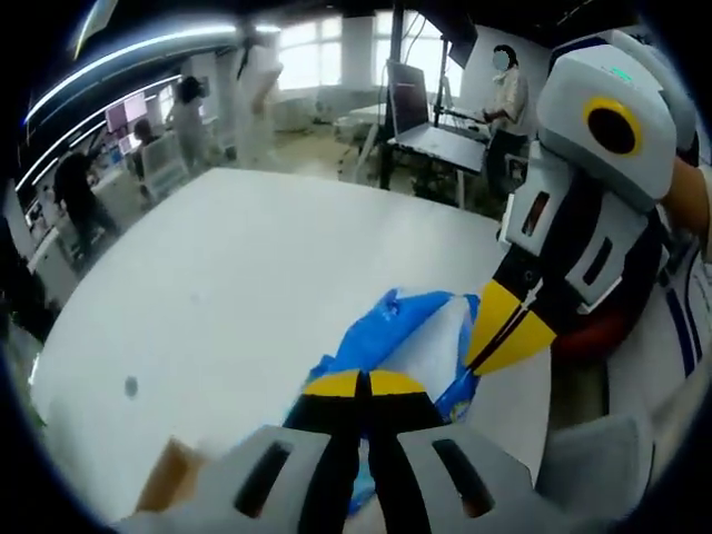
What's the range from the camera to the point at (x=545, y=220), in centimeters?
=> The camera is 9 centimeters from the point at (x=545, y=220).
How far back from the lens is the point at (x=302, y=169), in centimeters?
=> Roughly 256 centimeters.
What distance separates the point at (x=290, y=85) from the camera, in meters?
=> Close to 3.58 meters.
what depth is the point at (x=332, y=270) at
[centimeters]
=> Looks like 40 centimeters.
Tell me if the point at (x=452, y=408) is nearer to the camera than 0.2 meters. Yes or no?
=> Yes
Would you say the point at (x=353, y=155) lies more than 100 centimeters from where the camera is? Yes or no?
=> Yes
